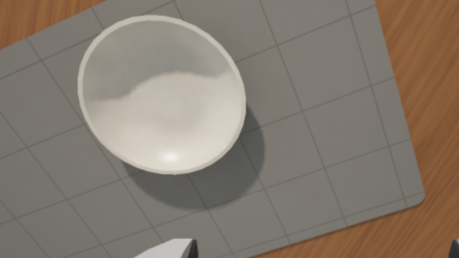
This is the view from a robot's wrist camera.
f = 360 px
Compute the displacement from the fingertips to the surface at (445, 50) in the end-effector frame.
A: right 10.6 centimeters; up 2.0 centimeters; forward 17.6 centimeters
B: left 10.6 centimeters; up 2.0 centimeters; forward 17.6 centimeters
A: right 10.6 centimeters; up 2.0 centimeters; forward 17.6 centimeters
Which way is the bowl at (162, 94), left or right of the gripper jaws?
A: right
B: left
B: left
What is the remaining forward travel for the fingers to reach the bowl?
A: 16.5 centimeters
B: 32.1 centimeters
A: 16.5 centimeters
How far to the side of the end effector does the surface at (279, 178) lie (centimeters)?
left 0.9 centimeters
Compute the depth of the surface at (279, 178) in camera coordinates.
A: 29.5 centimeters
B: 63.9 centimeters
A: 29.5 centimeters
